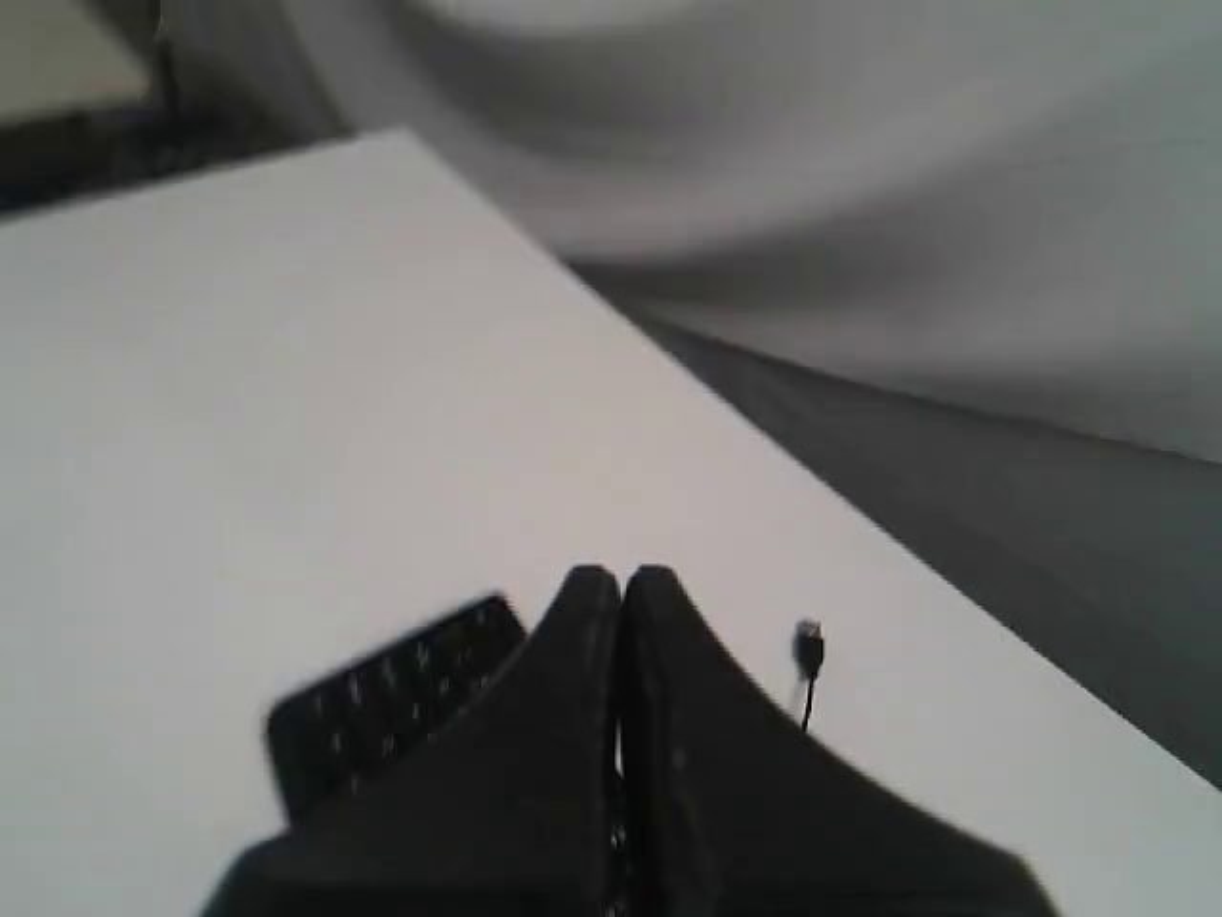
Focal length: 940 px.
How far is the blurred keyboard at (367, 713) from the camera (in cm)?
47.7
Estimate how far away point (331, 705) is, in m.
0.497
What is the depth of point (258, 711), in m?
0.499
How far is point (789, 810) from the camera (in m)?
0.063
